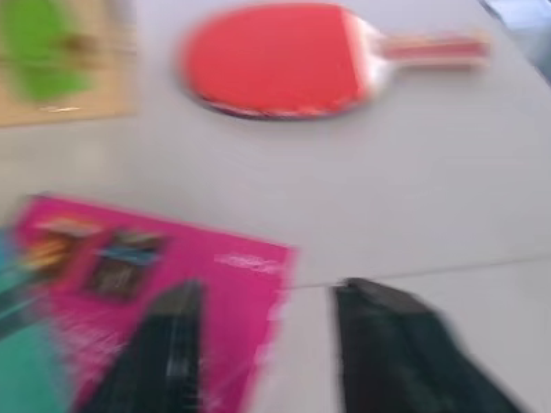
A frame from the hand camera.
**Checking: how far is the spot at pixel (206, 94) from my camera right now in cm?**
40.8 cm

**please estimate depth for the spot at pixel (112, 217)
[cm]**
29.5 cm

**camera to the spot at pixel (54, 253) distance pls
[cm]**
27.3 cm

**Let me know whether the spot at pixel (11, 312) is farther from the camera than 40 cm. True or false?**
false

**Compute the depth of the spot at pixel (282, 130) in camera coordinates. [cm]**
40.0 cm

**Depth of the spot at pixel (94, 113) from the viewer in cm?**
39.2 cm

